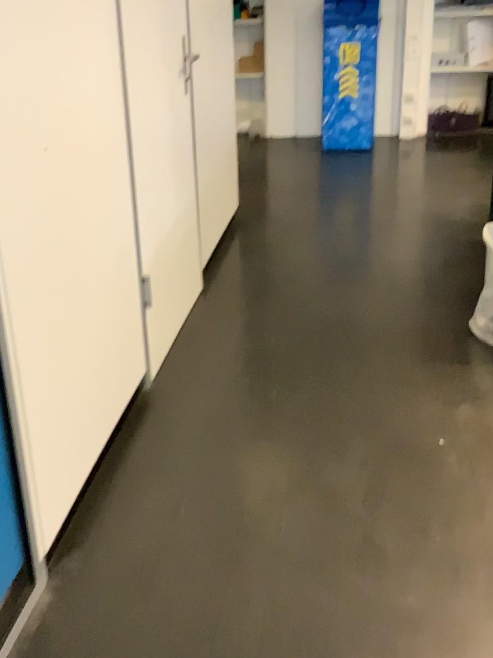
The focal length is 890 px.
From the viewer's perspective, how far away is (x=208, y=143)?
13.6 feet

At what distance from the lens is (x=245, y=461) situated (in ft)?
9.03

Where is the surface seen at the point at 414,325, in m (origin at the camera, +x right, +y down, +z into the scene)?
(0.68, -0.02, 3.64)

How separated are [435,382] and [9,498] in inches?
65.5

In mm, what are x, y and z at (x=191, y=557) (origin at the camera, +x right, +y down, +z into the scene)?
(-145, 601, 2336)

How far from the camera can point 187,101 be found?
3789 mm

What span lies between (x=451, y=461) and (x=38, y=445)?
4.18ft

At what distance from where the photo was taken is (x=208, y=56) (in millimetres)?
4083

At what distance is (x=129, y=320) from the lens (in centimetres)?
303

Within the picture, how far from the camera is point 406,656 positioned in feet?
6.60

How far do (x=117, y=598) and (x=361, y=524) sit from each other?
70cm

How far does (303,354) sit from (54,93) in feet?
5.12

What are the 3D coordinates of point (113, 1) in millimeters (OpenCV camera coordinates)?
(-409, -1002, 2695)

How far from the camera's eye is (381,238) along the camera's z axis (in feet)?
15.3

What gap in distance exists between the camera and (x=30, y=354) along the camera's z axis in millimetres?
2087

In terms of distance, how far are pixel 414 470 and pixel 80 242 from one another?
1198mm

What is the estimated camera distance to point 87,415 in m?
2.62
